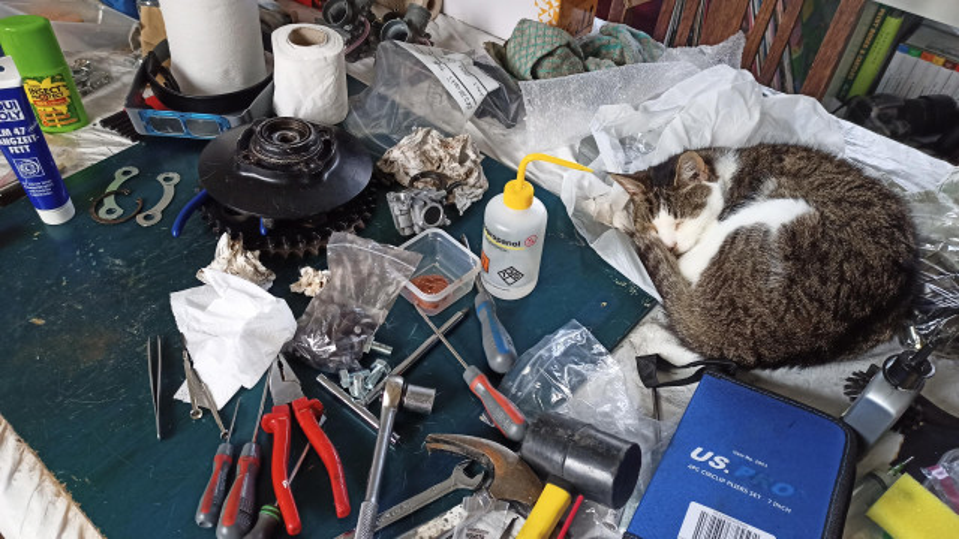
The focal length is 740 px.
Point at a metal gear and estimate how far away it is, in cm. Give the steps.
Position in the image: (291, 229)
Opposite edges: (215, 232), (372, 216)
Size in pixels = sqrt((372 - 215)**2 + (232 - 216)**2) = 158 px
Actual size ~ 18.8 cm
Depth = focal length * actual size / size in pixels = 740 * 18.8 / 158 = 88.1 cm
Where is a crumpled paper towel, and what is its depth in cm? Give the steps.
Position in the image: (231, 333)
Opposite edges: (221, 407), (231, 276)
Size in pixels = sqrt((231 - 221)**2 + (407 - 276)**2) = 131 px
Actual size ~ 13.8 cm
Depth = focal length * actual size / size in pixels = 740 * 13.8 / 131 = 78.0 cm
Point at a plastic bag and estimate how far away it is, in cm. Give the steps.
Position in the image: (430, 93)
Opposite edges: (349, 104), (516, 84)
Size in pixels = sqrt((516 - 349)**2 + (104 - 84)**2) = 168 px
Actual size ~ 24.5 cm
Depth = focal length * actual size / size in pixels = 740 * 24.5 / 168 = 107.9 cm
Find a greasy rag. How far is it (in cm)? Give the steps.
Position in the image: (570, 51)
Opposite edges: (492, 54), (663, 47)
Size in pixels = sqrt((663 - 492)**2 + (54 - 47)**2) = 171 px
Actual size ~ 25.8 cm
Depth = focal length * actual size / size in pixels = 740 * 25.8 / 171 = 111.6 cm
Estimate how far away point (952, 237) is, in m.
0.893
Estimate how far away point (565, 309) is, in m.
0.868
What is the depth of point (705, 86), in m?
1.045
